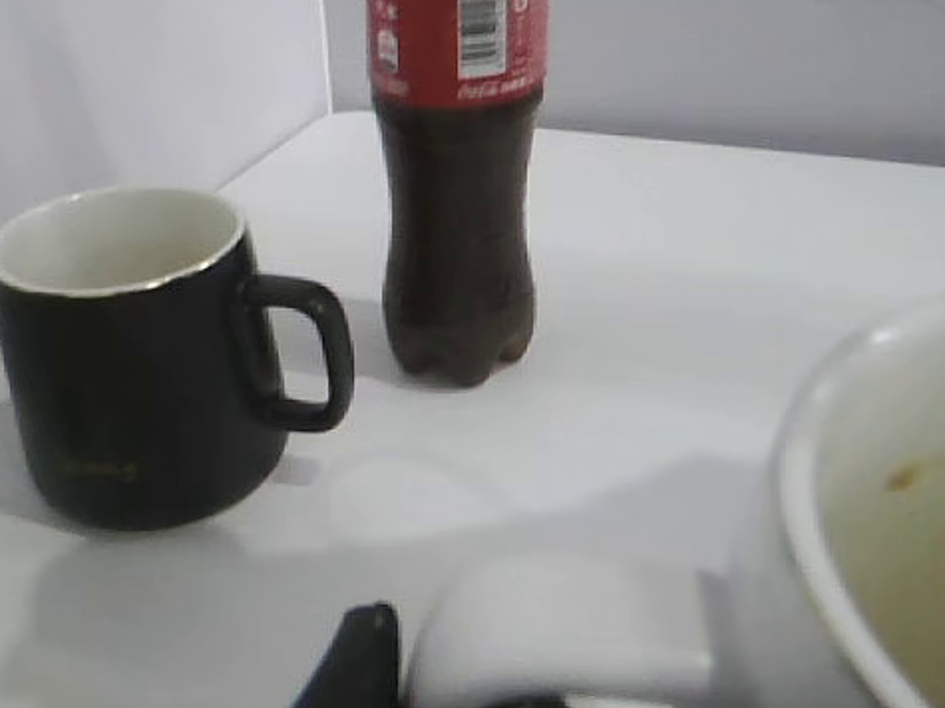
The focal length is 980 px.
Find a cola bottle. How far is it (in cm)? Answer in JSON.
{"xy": [454, 174], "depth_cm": 34.4}
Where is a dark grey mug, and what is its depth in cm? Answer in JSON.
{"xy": [136, 354], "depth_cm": 29.2}
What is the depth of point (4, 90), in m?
0.409
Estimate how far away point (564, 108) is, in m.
0.657
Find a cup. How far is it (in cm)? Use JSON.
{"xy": [922, 633], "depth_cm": 13.1}
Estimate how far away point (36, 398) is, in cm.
30.4
